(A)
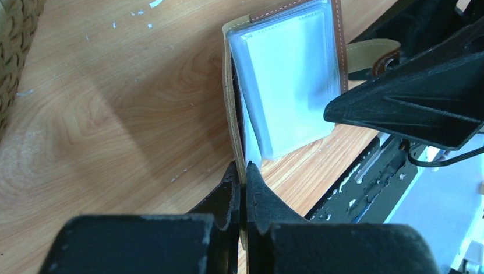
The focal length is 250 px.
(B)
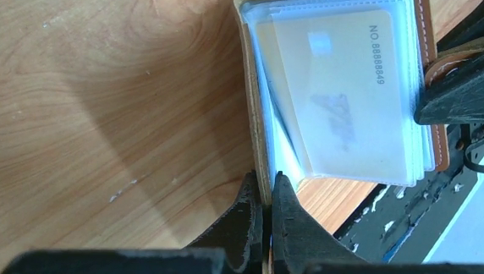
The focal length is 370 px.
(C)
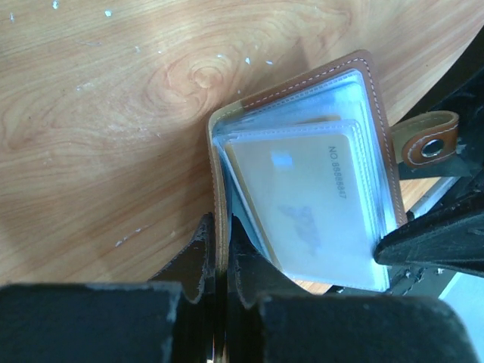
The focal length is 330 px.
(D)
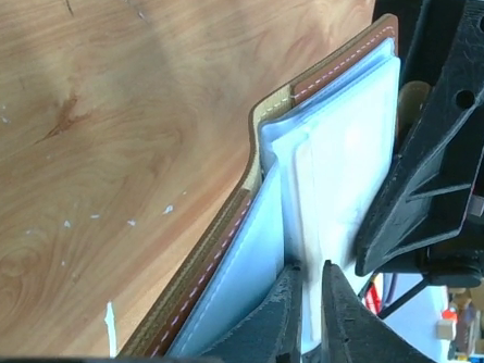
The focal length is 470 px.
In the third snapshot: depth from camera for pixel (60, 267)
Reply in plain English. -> Around 12 centimeters.
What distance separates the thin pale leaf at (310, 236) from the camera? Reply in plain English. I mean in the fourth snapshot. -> Close to 13 centimeters.
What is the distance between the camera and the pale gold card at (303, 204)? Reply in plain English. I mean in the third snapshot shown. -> Maybe 15 centimeters.
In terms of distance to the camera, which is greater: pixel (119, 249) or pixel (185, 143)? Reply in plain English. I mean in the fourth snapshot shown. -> Pixel (185, 143) is more distant.
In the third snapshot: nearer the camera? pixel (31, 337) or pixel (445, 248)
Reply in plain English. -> Pixel (31, 337) is nearer.
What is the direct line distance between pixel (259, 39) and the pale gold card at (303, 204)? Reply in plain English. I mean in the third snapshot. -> It's about 9 centimeters.
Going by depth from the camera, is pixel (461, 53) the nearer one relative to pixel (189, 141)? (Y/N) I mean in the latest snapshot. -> Y.
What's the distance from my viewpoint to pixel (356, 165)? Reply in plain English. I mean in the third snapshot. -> Its depth is about 13 centimeters.
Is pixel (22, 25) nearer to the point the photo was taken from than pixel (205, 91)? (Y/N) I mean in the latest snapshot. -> Y.
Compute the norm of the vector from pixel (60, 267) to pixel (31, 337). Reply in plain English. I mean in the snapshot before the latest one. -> It's about 11 centimeters.
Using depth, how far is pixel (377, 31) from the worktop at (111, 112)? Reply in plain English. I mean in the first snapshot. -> That's roughly 17 centimeters.
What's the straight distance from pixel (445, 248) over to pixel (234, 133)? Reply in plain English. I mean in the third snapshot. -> Looks like 10 centimeters.
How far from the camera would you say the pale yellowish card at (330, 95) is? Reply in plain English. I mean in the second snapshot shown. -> Close to 14 centimeters.
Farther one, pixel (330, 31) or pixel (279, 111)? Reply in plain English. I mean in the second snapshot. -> Pixel (279, 111) lies farther out.
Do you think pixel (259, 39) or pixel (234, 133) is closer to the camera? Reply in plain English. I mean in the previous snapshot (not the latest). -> Pixel (234, 133) is the nearer one.
